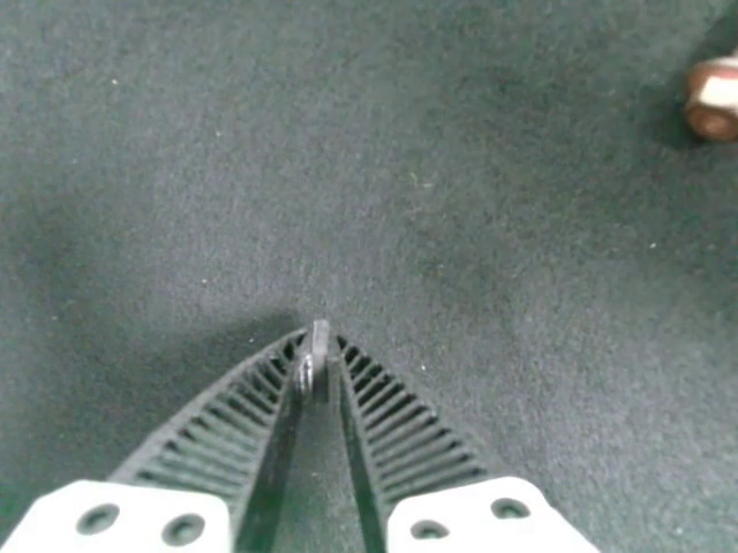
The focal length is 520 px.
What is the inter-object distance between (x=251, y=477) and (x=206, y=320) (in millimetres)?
65

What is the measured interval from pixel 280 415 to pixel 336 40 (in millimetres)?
94

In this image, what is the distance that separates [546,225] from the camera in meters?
0.12

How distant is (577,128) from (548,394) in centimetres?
6.2

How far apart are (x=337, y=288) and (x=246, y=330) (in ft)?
0.09

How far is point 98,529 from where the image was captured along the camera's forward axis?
7.0 centimetres

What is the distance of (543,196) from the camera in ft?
0.41

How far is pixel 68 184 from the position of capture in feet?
0.48

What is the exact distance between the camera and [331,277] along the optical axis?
0.433 ft

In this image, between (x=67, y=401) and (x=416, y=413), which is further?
(x=67, y=401)

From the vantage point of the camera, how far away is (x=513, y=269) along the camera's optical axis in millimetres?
124

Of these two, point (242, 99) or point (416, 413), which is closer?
point (416, 413)

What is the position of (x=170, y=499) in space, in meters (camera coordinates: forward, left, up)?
(0.072, 0.026, -0.032)

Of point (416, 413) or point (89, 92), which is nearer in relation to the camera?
point (416, 413)

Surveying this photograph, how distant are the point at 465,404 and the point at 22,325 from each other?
0.12m

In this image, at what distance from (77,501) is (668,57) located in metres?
0.14

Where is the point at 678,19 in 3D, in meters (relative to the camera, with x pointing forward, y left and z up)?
(0.121, -0.074, 0.058)

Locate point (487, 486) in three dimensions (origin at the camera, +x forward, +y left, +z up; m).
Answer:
(0.078, -0.019, -0.032)

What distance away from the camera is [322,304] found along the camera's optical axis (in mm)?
132

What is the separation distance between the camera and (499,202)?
12.5 centimetres

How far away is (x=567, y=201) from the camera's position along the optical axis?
0.12m
